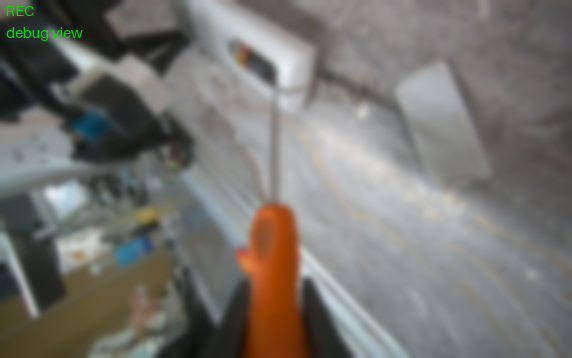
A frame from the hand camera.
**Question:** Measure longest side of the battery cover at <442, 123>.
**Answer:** 6.2 centimetres

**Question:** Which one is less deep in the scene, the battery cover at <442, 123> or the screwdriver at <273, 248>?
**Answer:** the screwdriver

